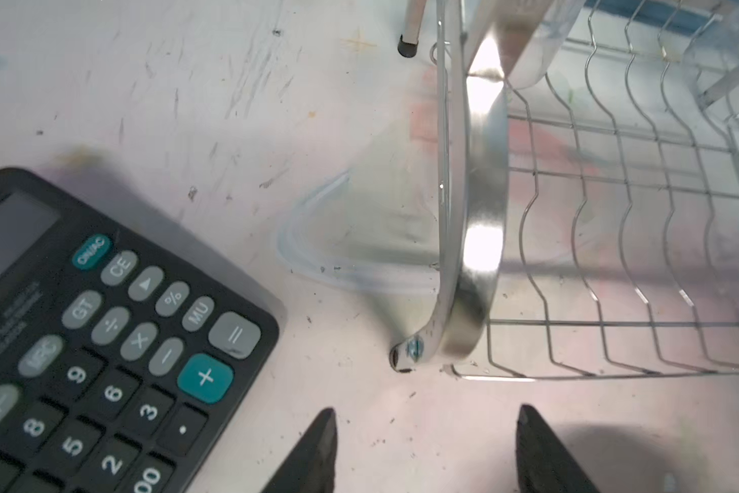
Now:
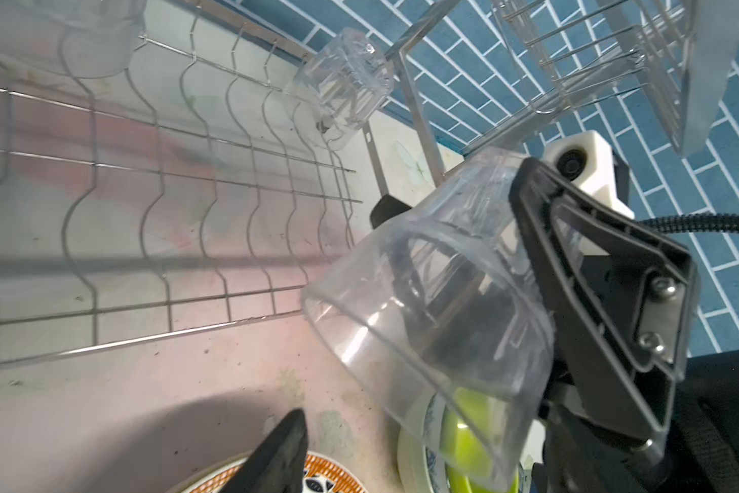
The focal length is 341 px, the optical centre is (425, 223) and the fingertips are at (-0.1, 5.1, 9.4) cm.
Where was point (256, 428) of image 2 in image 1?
[656, 483]
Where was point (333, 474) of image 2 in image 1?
out of view
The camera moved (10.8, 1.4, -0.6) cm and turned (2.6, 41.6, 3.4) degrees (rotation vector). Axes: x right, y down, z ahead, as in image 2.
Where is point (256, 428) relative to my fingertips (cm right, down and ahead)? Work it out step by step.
Match in image 1: (656, 483)
Lens distortion: small
Corrected for the turn = (656, 483) rotated by (-2.6, -41.6, -3.4) degrees = (395, 453)
Shift in x = 395 − 256 = 139 px
Pixels from centre = 395 − 425 = -30 px
Depth = (focal length × move right − pixels from centre × move ahead) ÷ shift = (341 × 10.8 − (-30) × (-0.6)) ÷ 139 = (3682.8 − 18) ÷ 139 = 3664.8 ÷ 139 = 26.4 cm
Right of the camera ≈ -13.0 cm
Down from the camera ≈ 14.7 cm
From the fingertips = (right, down, depth) − fingertips = (-13.0, 14.7, 26.4) − (-0.1, 5.1, 9.4) = (-12.9, 9.6, 17.0) cm
Would the fingertips close on that exact spot? no
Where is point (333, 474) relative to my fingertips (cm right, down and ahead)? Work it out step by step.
Match in image 1: out of view, so can't triangulate
Depth by eye ≈ 24.3 cm
Right of the camera ≈ -6.5 cm
Down from the camera ≈ 16.6 cm
From the fingertips = (right, down, depth) − fingertips = (-6.5, 16.6, 24.3) − (-0.1, 5.1, 9.4) = (-6.4, 11.5, 14.9) cm
Would the fingertips close on that exact spot? no
